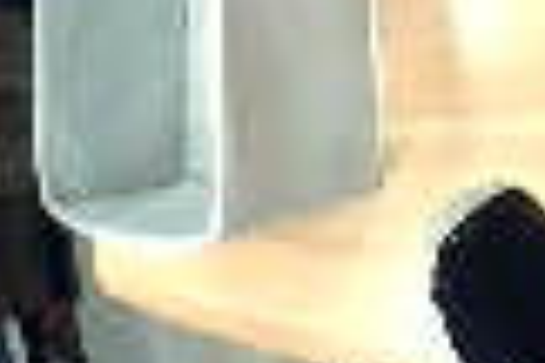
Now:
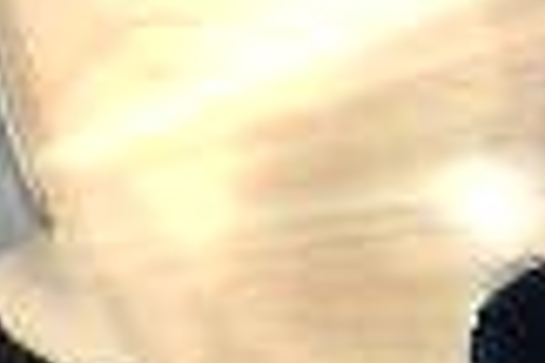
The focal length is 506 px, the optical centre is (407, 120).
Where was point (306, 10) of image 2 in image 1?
out of view
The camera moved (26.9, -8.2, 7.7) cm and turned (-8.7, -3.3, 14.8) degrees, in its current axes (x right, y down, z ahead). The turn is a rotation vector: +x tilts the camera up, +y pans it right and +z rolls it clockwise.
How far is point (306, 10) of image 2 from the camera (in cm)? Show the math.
Same point in image 1: out of view, so can't triangulate
Depth ≈ 15.2 cm
